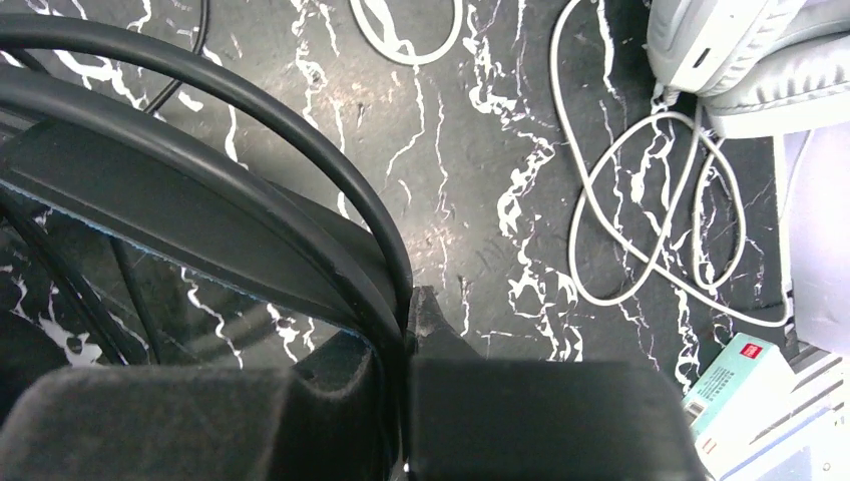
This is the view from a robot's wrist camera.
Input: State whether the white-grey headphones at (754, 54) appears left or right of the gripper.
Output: right
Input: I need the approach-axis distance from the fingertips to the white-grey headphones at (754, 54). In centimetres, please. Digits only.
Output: 14.6
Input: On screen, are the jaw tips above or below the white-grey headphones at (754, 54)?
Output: below
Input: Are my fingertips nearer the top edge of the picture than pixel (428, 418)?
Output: yes
